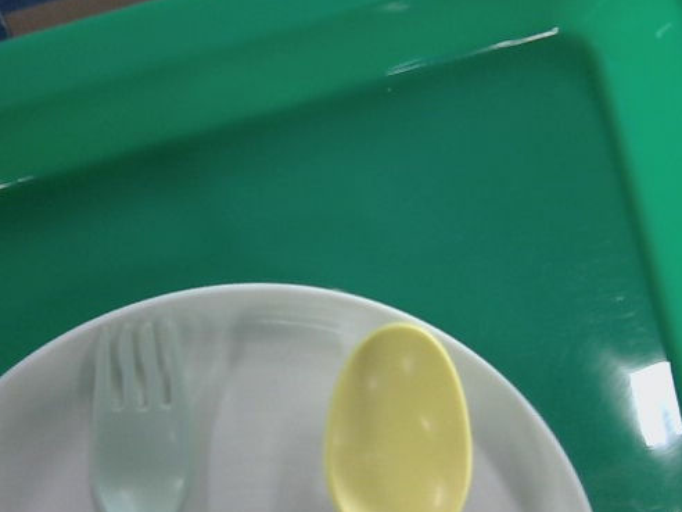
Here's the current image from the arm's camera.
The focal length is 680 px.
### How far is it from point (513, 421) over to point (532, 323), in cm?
3.0 cm or so.

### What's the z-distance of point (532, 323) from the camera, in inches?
7.4 in from the camera.

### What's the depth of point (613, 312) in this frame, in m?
I'd say 0.187 m.

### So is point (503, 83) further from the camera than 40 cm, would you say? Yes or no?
No.

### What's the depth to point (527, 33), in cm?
I'd say 18.6 cm.

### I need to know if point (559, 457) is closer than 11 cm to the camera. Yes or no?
No.

